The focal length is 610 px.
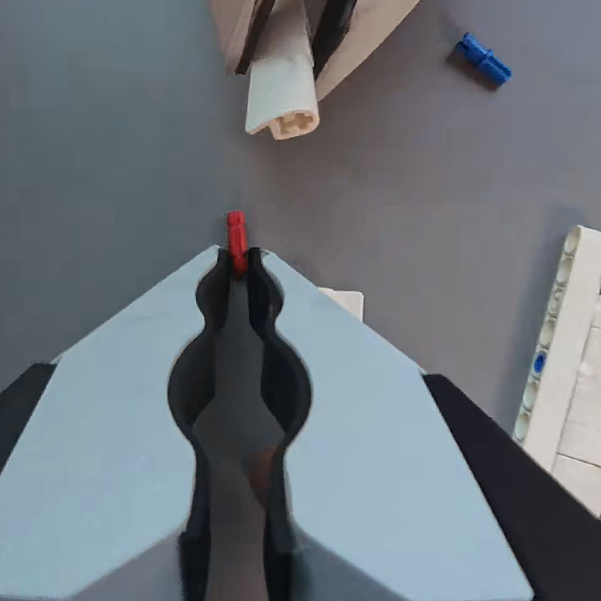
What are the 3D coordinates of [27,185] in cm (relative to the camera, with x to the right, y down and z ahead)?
(-7.1, -2.9, 15.0)

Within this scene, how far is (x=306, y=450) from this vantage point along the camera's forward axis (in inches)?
3.18

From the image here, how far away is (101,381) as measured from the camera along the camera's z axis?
90 millimetres

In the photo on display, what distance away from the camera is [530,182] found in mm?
164

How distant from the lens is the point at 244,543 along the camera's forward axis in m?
0.15

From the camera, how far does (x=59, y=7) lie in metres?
0.15

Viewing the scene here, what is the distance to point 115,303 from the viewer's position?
150 mm

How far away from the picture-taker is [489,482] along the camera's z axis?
79 millimetres

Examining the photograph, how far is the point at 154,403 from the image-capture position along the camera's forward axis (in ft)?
0.28

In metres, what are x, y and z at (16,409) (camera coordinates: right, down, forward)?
(-0.041, 0.016, 0.083)

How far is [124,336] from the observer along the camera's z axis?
3.92 inches
